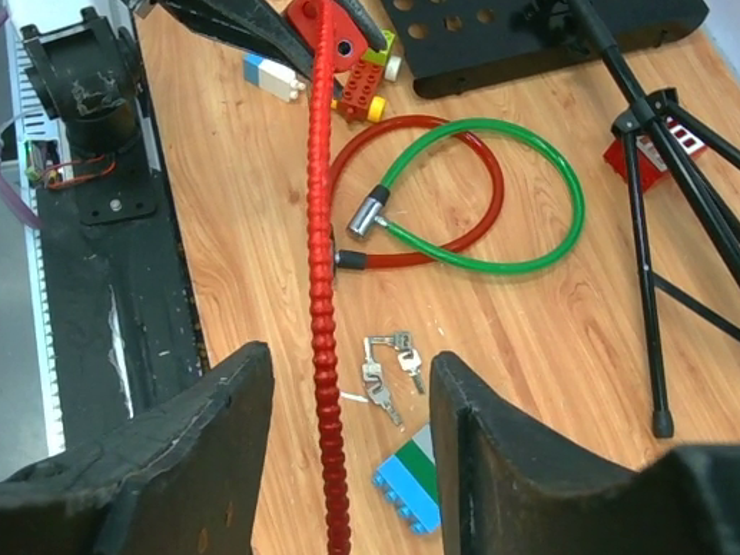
distance from fingertips to the key @ 411,361:
42 cm.
